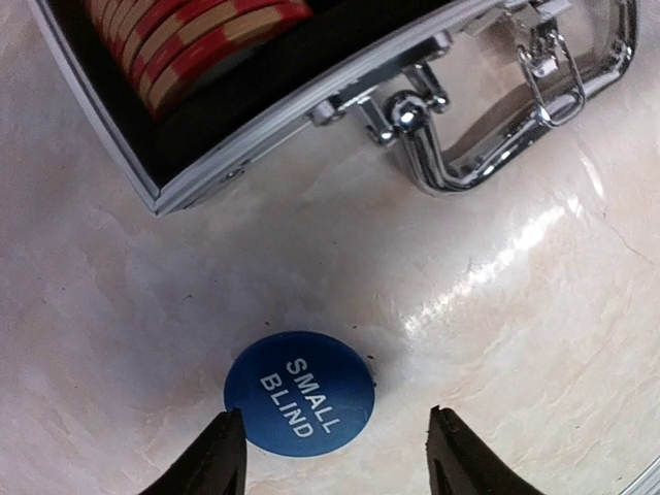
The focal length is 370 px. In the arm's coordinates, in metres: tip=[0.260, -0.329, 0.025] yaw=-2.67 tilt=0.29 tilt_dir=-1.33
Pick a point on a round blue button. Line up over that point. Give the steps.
Round blue button: at (301, 387)
Where the gripper would land: (332, 405)
Offset right in the image ~ -0.010 m
Offset up in the image ~ 0.007 m
Image right, in the arm's axes = (cos(yaw), sin(yaw)) = (cos(-2.67), sin(-2.67)) = (-0.891, -0.454)
Image up, in the arm's axes = (-sin(yaw), cos(yaw)) = (0.454, -0.891)
Move = offset right * image right + offset up * image up = -0.010 * (-0.891, -0.454) + 0.007 * (0.454, -0.891) = (0.012, -0.002) m
Goal = tip + move = (0.260, -0.329) + (0.012, -0.002) = (0.272, -0.331) m
Distance to move = sqrt(0.012**2 + (-0.002)**2) = 0.012 m
Lined up before the move (within 0.02 m)? 0.012 < 0.02, so yes
